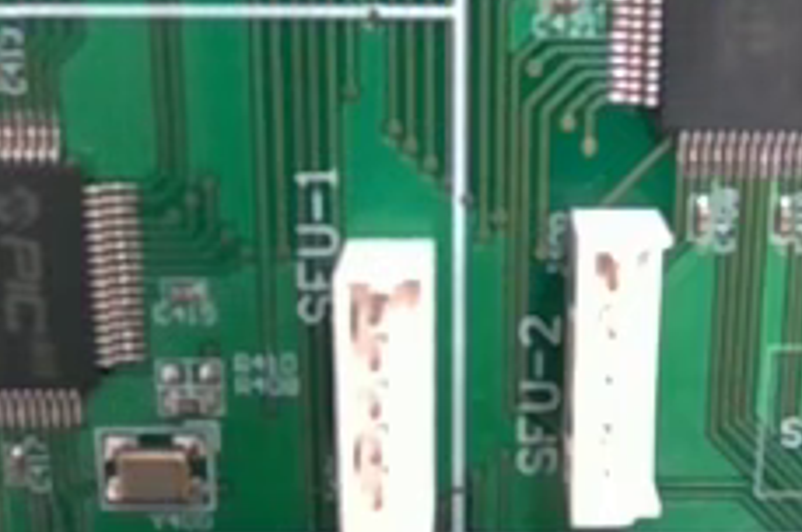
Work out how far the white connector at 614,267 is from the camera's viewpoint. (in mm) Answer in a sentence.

In this image, the depth of the white connector at 614,267 is roughly 55 millimetres.

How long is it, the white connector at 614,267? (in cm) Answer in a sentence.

From one end to the other, the white connector at 614,267 is roughly 1.3 centimetres.

